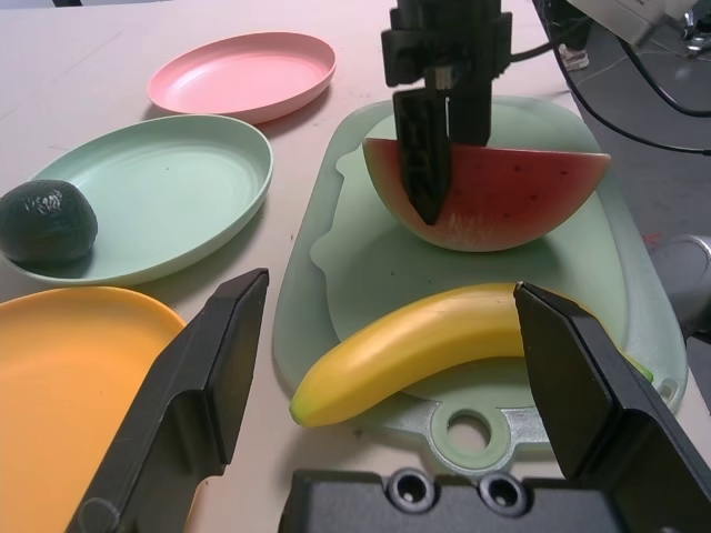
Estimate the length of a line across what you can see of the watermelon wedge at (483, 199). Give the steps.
True size ≈ 6.1 cm
Edges: (480, 251), (487, 148)
Size in the image = √((487 − 480)² + (251 − 148)²) = 103 px
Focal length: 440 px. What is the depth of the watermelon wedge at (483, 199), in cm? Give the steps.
Depth = focal length × true size / size in the image = 440 × 6.1 / 103 = 26.1 cm
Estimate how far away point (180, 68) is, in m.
0.489
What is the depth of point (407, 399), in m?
0.207
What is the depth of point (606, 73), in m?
2.066
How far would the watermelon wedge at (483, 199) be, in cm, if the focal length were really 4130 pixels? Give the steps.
Depth = focal length × true size / size in the image = 4130 × 6.1 / 103 = 244.6 cm
